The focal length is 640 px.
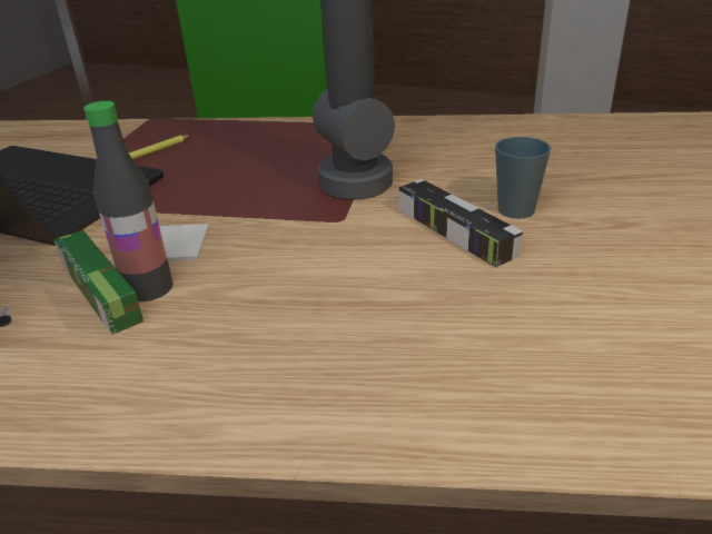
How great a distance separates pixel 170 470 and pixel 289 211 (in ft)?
1.538

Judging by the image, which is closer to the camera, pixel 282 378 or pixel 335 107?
pixel 282 378

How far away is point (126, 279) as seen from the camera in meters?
0.754

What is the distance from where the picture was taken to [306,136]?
3.901ft

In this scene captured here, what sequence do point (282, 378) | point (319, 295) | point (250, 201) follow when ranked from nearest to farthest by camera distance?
1. point (282, 378)
2. point (319, 295)
3. point (250, 201)

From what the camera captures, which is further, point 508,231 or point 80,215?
point 80,215

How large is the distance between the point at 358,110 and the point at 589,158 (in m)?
0.411

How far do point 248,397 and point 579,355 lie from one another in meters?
0.335

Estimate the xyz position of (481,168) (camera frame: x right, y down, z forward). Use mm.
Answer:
(203, -159, 1037)

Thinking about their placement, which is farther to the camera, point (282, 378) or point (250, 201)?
point (250, 201)

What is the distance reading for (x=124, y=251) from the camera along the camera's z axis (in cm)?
73.0

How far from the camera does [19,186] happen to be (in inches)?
40.59

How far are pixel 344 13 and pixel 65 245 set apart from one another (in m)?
0.465

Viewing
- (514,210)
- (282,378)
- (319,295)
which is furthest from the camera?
(514,210)

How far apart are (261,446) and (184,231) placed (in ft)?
1.363

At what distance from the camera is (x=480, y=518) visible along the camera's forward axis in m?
1.499

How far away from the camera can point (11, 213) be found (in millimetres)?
851

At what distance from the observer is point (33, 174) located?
1.072 meters

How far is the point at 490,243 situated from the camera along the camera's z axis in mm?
786

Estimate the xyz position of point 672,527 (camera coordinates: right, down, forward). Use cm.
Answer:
(71.9, 59.3, 145.6)

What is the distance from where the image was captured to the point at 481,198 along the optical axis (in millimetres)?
950

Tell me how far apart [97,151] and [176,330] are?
211 mm

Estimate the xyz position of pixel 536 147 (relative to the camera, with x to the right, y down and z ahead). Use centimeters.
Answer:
(25.0, -16.5, 88.5)
